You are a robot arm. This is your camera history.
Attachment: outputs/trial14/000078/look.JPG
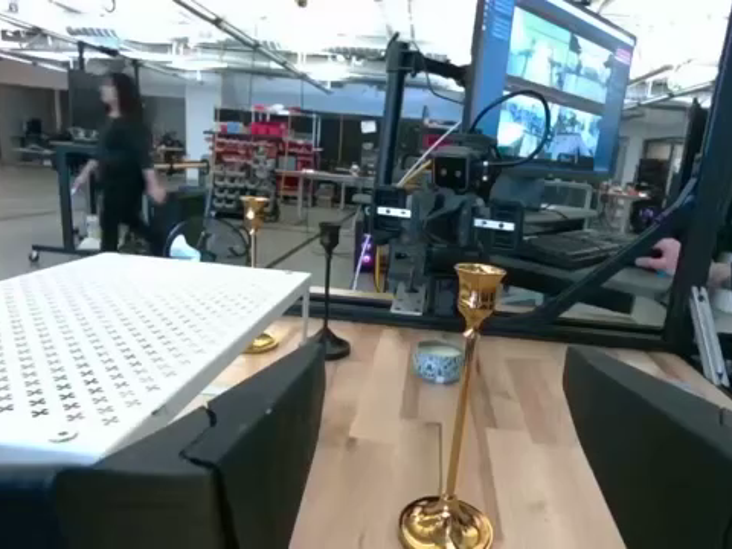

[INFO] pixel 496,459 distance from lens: 0.444 metres
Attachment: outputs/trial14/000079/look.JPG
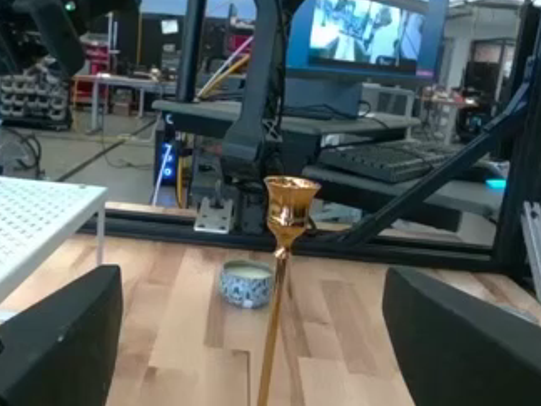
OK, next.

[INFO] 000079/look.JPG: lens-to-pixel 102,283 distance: 0.093 metres
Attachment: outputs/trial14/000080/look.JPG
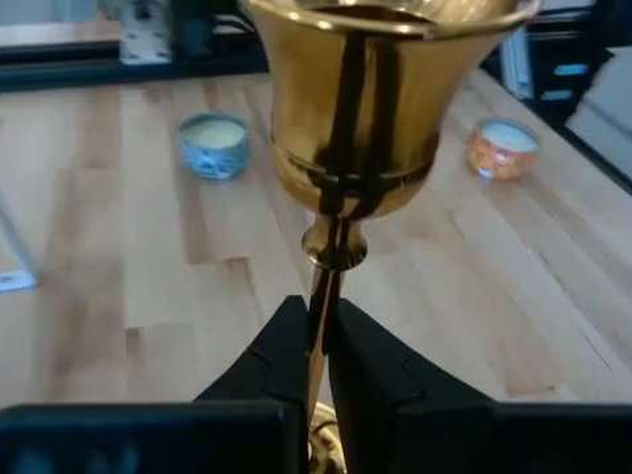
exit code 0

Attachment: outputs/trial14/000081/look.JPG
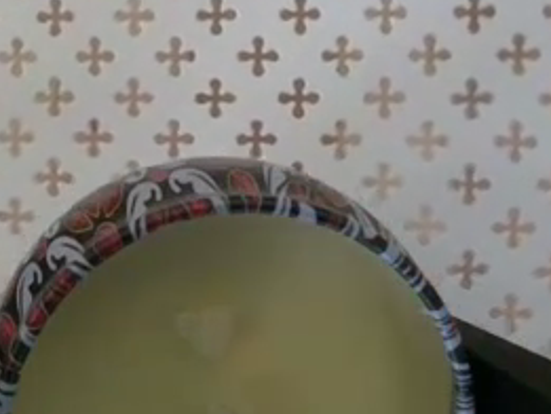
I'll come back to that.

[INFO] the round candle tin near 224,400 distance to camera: 0.102 metres
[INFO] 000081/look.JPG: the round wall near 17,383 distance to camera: 0.092 metres
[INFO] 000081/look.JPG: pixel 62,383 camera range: 0.096 metres
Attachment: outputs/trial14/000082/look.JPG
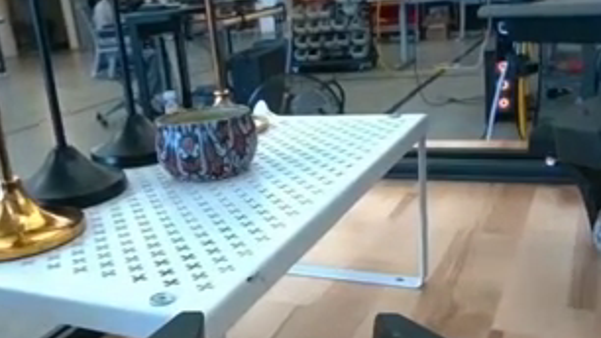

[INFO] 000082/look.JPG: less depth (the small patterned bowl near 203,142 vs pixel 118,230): Pixel 118,230
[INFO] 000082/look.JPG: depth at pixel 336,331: 0.429 metres
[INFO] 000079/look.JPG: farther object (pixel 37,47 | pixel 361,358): Pixel 361,358
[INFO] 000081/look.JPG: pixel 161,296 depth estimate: 0.097 metres
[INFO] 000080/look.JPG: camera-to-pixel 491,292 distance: 0.331 metres
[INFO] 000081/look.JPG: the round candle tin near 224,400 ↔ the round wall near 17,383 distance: 0.031 metres
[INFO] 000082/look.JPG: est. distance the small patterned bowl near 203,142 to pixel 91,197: 0.076 metres
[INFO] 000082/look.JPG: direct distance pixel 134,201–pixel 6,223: 0.071 metres
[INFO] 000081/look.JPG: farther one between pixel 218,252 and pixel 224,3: Pixel 224,3
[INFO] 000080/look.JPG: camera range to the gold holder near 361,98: 0.064 metres
